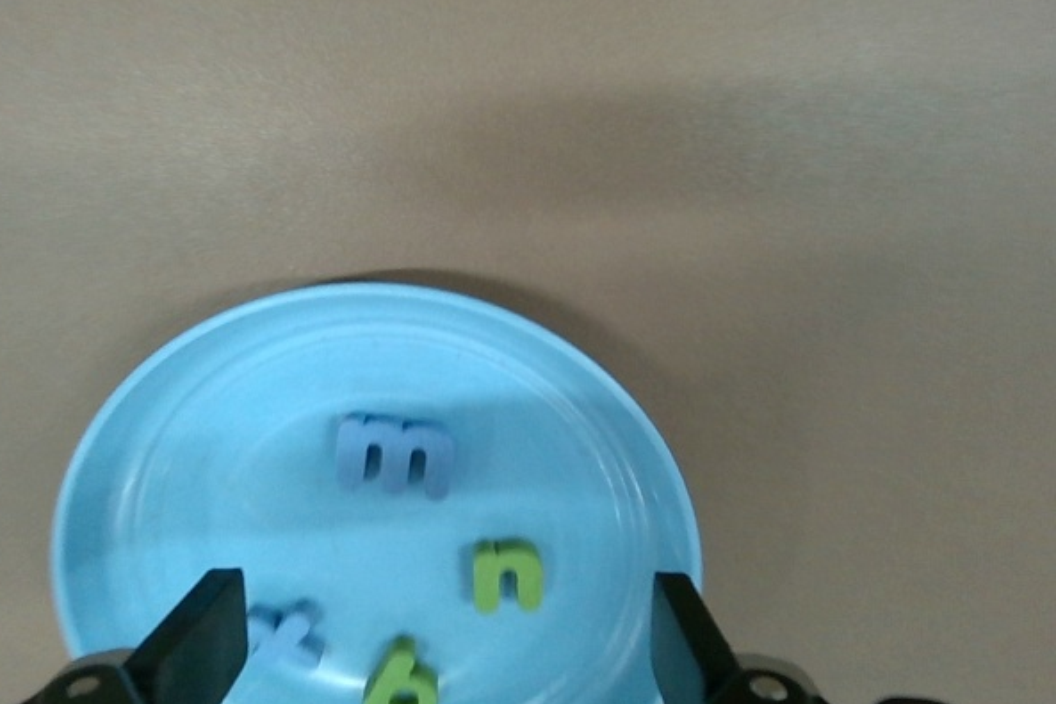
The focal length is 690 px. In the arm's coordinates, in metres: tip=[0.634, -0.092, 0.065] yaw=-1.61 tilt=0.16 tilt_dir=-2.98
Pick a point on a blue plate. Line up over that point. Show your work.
Blue plate: pixel (203, 467)
Where the gripper would land: (453, 492)
Offset right in the picture: about -0.081 m
Offset up in the picture: about 0.012 m
Picture right, in the arm's axes = (cos(yaw), sin(yaw)) = (cos(-1.61), sin(-1.61)) = (-0.039, -0.999)
Picture up, in the arm's axes = (-sin(yaw), cos(yaw)) = (0.999, -0.039)
Move = offset right * picture right + offset up * picture up = -0.081 * (-0.039, -0.999) + 0.012 * (0.999, -0.039) = (0.015, 0.080) m
New position = tip + move = (0.634, -0.092) + (0.015, 0.080) = (0.649, -0.012) m
Distance to move = sqrt(0.015^2 + 0.080^2) = 0.081 m
Already lined up (within 0.02 m)? 0.081 >= 0.02, so no
